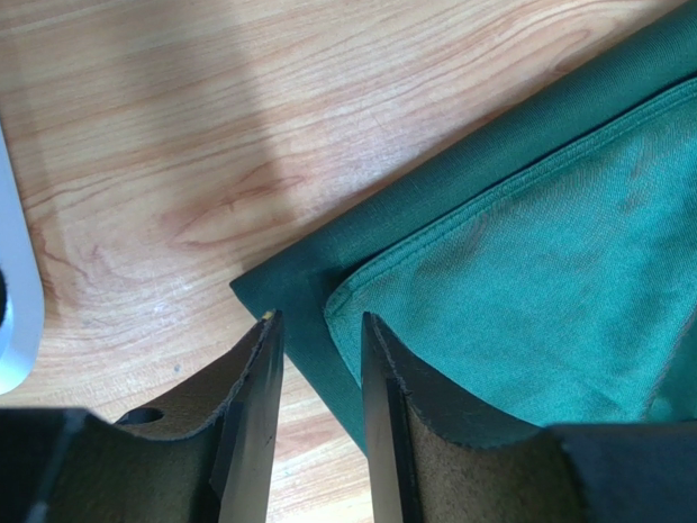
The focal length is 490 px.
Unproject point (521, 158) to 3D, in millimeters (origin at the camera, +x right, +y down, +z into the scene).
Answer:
(59, -36, 170)

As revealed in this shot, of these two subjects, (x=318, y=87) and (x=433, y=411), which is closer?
(x=433, y=411)

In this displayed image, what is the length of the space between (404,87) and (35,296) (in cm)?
13.7

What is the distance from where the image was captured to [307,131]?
15.9 centimetres

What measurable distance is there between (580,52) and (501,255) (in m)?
0.073

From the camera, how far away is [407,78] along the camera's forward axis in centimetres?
15.9

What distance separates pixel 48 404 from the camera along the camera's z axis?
0.172 metres

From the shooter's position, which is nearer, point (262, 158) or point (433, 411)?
point (433, 411)

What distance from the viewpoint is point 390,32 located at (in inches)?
6.06

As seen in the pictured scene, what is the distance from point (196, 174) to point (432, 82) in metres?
0.083

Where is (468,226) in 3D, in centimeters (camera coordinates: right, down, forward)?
(4.2, -1.2, 17.4)

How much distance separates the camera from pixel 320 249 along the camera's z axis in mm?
167

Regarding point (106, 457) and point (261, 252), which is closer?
point (106, 457)

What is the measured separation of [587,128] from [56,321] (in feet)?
0.643

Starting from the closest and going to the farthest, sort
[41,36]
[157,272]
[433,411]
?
[433,411] < [41,36] < [157,272]

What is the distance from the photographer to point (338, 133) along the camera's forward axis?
16.1 cm

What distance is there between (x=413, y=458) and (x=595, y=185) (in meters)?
0.146

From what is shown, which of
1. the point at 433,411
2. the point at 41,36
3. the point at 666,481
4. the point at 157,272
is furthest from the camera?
the point at 157,272

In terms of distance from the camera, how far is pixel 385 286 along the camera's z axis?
0.175 metres

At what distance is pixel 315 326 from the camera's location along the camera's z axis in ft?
0.574

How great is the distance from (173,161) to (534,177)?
0.123 m

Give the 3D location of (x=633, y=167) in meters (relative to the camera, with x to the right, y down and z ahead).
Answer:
(0.101, -0.033, 0.176)

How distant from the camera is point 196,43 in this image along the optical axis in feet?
0.474
